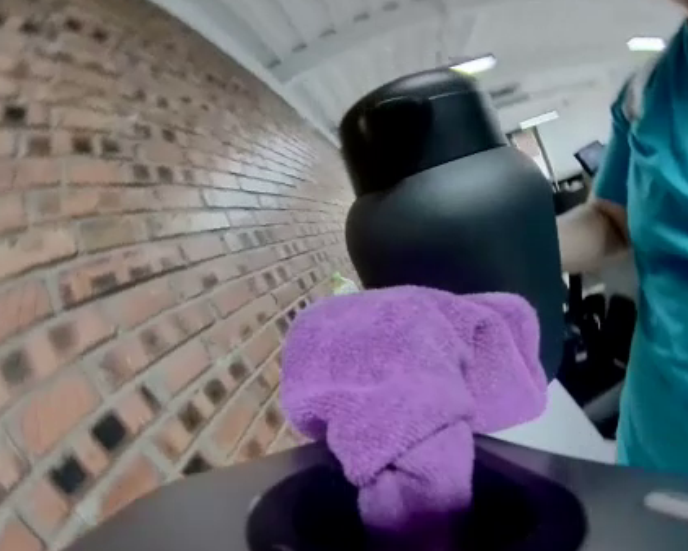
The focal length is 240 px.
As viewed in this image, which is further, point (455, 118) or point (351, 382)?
point (455, 118)

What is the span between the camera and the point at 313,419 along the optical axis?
0.263 feet

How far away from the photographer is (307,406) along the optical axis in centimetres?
8.2

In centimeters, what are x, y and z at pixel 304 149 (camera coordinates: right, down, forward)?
(-26.8, -79.2, 152.6)

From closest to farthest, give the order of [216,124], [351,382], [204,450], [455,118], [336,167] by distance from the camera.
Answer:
[351,382] < [455,118] < [204,450] < [216,124] < [336,167]

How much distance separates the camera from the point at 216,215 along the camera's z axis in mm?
590

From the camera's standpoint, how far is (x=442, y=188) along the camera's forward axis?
107 mm

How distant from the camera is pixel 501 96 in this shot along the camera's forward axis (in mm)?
3324

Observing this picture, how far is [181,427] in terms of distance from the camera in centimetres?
30.1

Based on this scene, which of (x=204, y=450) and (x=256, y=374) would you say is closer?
(x=204, y=450)

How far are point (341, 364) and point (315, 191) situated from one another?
4.545 ft

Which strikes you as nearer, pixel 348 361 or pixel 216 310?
pixel 348 361

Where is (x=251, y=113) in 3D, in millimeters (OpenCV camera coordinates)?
(-423, -709, 1012)

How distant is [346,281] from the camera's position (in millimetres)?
962

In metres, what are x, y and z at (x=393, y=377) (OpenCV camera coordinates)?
(0.016, 0.035, 0.079)

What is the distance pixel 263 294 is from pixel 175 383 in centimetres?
31.9

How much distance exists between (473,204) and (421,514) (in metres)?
0.128

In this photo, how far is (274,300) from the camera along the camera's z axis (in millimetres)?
656

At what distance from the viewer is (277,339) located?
59.0cm

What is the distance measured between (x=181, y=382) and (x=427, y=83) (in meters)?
0.454

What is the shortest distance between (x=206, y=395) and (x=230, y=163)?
65.5cm

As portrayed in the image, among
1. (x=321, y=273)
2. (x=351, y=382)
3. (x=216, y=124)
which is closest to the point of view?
(x=351, y=382)

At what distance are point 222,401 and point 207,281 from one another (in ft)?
0.772
